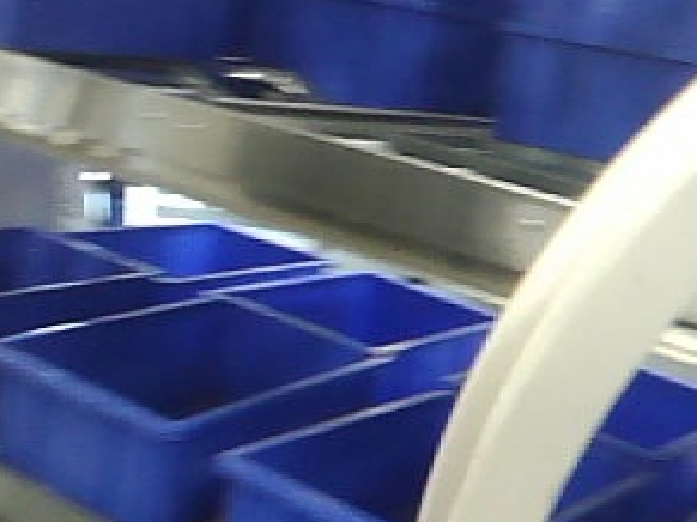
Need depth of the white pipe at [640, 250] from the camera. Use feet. ~0.3 ft
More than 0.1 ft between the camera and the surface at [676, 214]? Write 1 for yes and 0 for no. 1
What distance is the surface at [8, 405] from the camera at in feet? ~5.7 ft
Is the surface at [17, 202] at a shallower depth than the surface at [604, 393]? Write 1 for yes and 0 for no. 0
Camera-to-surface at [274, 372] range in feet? ~6.6 ft
